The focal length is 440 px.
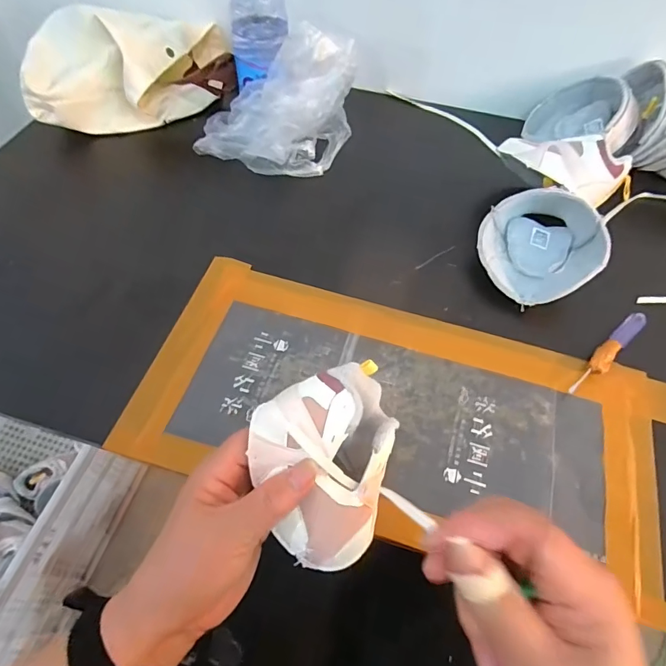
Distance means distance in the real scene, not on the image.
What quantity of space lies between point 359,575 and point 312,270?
1.260ft

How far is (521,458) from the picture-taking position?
1.186 ft

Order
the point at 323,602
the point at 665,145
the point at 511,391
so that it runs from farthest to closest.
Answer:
1. the point at 665,145
2. the point at 323,602
3. the point at 511,391

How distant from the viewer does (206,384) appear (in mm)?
394

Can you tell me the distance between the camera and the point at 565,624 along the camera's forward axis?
7.24 inches

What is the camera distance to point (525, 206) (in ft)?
1.587

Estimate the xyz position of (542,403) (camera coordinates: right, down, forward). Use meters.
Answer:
(0.185, 0.062, 0.389)

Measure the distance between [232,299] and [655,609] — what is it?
420 millimetres

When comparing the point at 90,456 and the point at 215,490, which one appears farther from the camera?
the point at 90,456

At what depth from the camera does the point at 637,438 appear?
374 millimetres

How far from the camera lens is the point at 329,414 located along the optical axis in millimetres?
283

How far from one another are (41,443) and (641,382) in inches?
50.06

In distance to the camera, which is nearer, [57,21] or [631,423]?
[631,423]

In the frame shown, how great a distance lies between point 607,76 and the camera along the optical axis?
557mm

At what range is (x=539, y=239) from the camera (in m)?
0.474

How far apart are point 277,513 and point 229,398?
0.146 meters

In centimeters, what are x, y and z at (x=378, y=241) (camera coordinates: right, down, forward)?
(6.6, -13.3, 64.2)

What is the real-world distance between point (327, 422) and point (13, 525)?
1.005 meters

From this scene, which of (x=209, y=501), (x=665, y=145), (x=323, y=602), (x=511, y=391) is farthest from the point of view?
(x=665, y=145)

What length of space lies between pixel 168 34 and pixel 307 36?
0.261 m

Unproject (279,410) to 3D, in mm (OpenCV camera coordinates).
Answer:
(-35, 50, 285)

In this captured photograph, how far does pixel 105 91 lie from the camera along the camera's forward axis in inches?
22.15

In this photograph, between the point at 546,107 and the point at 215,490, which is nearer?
the point at 215,490
